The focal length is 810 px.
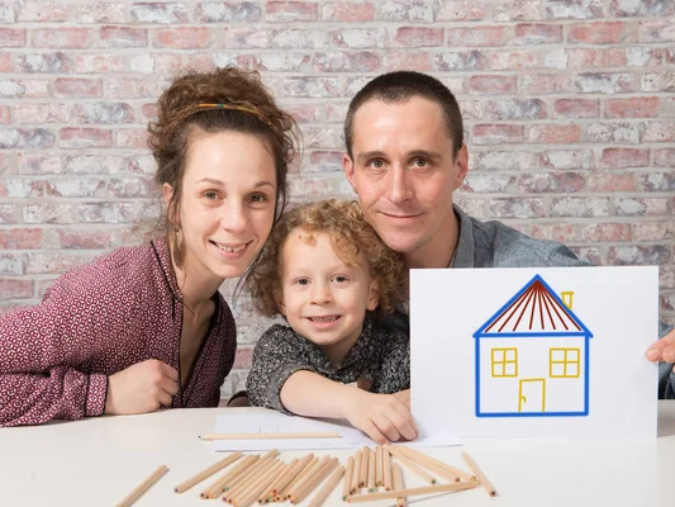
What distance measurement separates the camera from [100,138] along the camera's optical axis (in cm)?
298

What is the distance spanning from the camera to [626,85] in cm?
302

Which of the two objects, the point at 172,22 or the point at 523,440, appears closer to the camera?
the point at 523,440

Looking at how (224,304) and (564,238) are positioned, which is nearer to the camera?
(224,304)

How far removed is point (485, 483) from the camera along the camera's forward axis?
1135 mm

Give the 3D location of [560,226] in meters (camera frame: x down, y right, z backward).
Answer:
(-0.10, 0.84, -3.06)

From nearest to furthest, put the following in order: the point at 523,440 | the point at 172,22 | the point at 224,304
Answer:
1. the point at 523,440
2. the point at 224,304
3. the point at 172,22

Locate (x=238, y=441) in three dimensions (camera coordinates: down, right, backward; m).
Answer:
(0.31, -0.16, -1.34)

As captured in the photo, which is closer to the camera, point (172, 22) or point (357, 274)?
point (357, 274)

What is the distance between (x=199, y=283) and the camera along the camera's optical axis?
5.97ft

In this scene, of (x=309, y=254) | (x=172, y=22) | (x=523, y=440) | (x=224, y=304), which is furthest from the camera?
(x=172, y=22)

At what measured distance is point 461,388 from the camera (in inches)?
53.4

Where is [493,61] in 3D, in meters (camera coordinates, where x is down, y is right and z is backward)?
(-0.71, 0.57, -2.99)

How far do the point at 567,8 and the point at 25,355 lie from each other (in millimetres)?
2317

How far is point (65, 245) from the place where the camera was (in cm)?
300

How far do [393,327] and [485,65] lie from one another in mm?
1472

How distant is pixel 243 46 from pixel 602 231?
1503 mm

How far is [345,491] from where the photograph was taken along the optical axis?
1100 millimetres

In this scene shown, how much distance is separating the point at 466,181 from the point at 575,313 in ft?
5.65

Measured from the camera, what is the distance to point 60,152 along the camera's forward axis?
2975 millimetres

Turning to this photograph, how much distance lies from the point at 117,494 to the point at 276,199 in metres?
0.81

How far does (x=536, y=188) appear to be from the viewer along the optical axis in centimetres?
305

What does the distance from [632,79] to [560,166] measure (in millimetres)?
414
